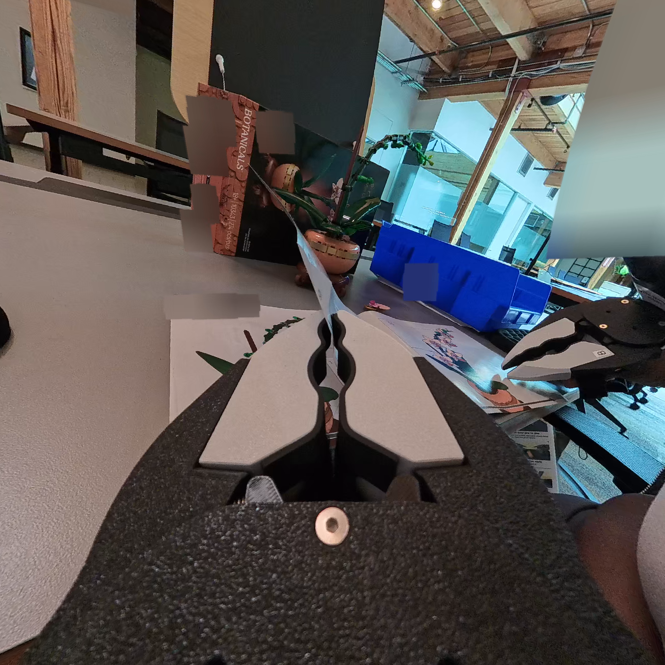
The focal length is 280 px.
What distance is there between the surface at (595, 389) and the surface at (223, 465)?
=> Close to 38.1 cm.
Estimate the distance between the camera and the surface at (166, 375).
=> Somewhere near 16.0 cm.
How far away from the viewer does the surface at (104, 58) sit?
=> Close to 365.2 cm.
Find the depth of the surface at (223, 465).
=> Close to 6.4 cm.
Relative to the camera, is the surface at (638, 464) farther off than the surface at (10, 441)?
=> Yes
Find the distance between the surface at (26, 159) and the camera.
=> Estimated at 285.4 cm.
